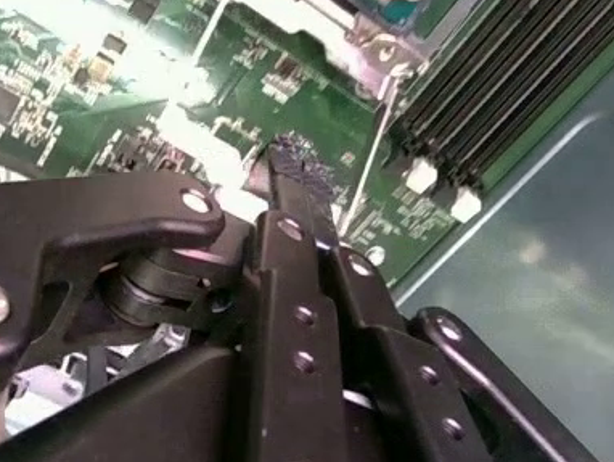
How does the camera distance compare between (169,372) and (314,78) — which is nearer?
(169,372)

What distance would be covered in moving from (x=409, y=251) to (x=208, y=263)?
152 millimetres

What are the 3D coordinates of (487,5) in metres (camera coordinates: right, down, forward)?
(0.055, -0.070, 0.204)

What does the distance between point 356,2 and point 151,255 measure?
0.123 metres

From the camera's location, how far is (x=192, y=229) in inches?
4.33

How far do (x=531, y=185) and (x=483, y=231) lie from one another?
0.023m

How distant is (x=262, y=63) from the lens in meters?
0.208

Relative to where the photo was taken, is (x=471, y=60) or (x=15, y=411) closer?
(x=15, y=411)

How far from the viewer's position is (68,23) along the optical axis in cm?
19.5

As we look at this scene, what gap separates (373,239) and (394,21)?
0.273ft

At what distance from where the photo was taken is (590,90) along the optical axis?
0.734 feet

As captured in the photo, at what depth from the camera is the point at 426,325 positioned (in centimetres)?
12.1

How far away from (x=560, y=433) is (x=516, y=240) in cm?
12.1

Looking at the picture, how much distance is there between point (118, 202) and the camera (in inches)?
3.95

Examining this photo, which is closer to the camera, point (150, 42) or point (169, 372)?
point (169, 372)

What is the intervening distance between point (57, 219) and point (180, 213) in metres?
0.025

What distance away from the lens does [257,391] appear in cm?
7.4

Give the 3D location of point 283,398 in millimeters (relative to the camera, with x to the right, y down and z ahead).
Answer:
(-3, 19, 74)

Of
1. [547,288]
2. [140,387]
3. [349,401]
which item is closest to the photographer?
[140,387]

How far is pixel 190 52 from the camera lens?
20.4 centimetres

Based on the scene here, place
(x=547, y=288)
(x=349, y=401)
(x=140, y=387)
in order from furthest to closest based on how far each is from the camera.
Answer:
(x=547, y=288)
(x=349, y=401)
(x=140, y=387)

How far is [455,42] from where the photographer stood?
0.210m

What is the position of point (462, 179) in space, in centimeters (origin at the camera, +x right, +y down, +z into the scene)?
(5.2, -1.7, 22.3)
